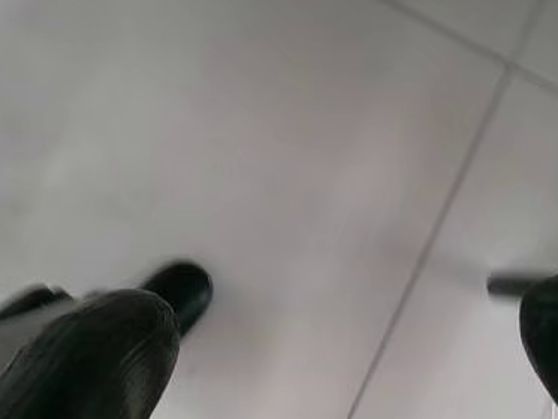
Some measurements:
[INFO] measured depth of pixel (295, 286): 61.7 cm.
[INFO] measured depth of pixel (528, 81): 67.7 cm.
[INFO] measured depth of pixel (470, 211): 63.7 cm.
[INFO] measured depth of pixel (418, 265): 62.6 cm.
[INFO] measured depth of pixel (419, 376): 62.0 cm.
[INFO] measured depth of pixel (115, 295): 9.6 cm.
